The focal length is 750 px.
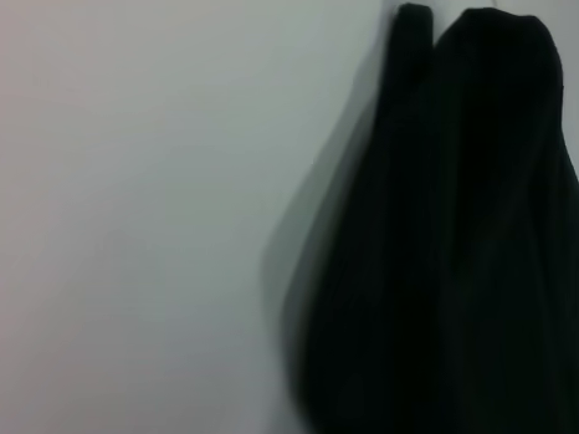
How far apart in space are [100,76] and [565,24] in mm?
411

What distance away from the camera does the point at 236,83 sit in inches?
7.20

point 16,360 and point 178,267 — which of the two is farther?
point 178,267

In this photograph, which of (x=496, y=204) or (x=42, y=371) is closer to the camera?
(x=42, y=371)

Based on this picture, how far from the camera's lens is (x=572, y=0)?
508 mm

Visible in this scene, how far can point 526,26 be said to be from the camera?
0.896 ft

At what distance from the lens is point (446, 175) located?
0.227m

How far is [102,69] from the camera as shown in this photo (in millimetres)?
147

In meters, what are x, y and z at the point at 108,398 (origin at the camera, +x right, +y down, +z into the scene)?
(-0.032, 0.032, 0.135)

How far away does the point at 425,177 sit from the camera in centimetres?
22.2

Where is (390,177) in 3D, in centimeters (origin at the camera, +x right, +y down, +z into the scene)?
(3.0, -1.2, 22.1)

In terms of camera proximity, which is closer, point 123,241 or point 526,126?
point 123,241

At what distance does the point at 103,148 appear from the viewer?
144mm

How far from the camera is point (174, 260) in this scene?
0.507 ft

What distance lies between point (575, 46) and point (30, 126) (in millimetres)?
447

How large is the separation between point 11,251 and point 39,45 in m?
0.037

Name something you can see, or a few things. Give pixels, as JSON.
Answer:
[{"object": "black shirt", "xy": [474, 300]}]

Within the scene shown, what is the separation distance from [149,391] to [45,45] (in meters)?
0.065
